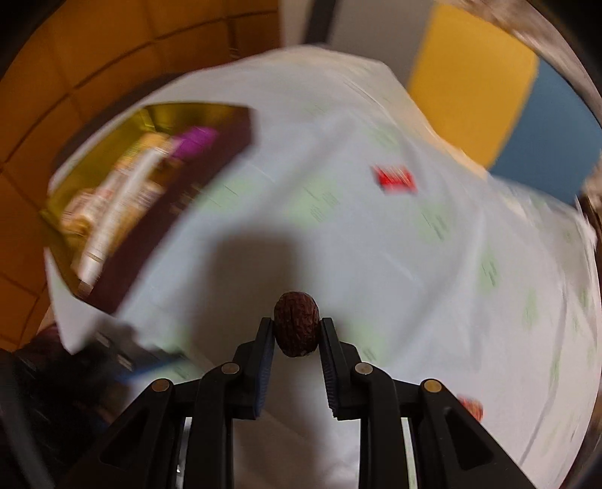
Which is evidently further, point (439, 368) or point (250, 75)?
point (250, 75)

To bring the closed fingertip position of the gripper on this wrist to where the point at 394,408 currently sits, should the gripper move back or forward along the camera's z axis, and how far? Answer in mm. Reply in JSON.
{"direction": "back", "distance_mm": 77}

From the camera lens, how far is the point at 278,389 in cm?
14.9

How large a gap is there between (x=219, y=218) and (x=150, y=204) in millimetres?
68

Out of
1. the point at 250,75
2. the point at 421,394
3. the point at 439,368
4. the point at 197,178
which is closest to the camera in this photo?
the point at 421,394

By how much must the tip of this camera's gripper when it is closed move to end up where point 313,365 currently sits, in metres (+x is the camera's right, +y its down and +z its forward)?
(0.013, 0.038, 0.028)

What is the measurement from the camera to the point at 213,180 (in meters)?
0.231

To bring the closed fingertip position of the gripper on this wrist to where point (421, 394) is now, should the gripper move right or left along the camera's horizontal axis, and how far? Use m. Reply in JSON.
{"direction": "right", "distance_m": 0.040}

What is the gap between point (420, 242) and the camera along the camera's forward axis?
0.658 ft

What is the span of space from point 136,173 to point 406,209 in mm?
290

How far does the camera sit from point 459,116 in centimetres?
49.3

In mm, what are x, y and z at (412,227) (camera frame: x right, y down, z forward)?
(117, -36, 207)

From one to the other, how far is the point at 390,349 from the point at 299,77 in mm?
502

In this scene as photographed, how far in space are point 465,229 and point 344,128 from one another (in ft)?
0.633

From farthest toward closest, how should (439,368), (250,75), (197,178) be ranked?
1. (250,75)
2. (197,178)
3. (439,368)

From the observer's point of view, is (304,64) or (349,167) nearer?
(349,167)

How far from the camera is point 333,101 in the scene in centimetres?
31.1

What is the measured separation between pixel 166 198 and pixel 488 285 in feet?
1.112

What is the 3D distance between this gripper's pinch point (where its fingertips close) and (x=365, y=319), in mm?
69

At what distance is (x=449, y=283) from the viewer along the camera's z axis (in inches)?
7.19

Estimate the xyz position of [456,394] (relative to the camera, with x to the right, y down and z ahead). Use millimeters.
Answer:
(142, 115, 141)

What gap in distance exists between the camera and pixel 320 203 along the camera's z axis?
0.214 m

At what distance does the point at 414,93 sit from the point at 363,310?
31.22 inches

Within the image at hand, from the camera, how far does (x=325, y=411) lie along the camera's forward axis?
0.142 m

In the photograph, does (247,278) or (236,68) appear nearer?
(247,278)

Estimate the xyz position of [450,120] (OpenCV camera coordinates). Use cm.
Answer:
(51.3, -46.7, 52.5)

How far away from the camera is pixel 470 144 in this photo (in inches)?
20.74
